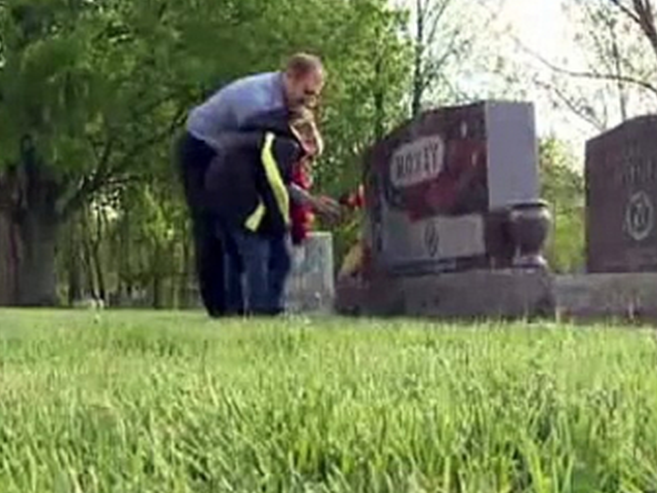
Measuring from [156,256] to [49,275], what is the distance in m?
14.3

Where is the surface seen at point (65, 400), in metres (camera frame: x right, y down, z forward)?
(-0.45, 0.27, 2.53)

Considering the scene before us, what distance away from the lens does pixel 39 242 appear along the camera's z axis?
22822 millimetres

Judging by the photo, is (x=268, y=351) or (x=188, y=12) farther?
(x=188, y=12)

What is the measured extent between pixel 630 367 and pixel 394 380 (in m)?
0.51

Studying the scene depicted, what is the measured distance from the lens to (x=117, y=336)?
506 cm

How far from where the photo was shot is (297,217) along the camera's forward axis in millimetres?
8473

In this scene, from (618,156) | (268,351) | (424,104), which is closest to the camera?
(268,351)

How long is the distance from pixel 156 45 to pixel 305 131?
12.3 m

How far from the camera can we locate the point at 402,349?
3.85m

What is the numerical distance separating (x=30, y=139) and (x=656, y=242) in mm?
13008

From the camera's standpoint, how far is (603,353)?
3.33m

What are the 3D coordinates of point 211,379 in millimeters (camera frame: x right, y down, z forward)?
(-228, 260, 2859)

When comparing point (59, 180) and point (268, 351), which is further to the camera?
point (59, 180)

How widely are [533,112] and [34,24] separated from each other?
1104 centimetres

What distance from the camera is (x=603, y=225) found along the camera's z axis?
33.9 ft

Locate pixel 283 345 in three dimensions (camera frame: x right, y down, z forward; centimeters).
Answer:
(-13, 29, 419)

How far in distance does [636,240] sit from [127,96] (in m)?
12.1

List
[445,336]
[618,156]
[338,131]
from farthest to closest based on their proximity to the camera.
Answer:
[338,131]
[618,156]
[445,336]

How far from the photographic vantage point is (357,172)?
25887 mm

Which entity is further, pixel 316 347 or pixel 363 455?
pixel 316 347

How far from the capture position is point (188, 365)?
3.45 metres

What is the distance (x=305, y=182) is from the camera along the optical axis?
8.79 m
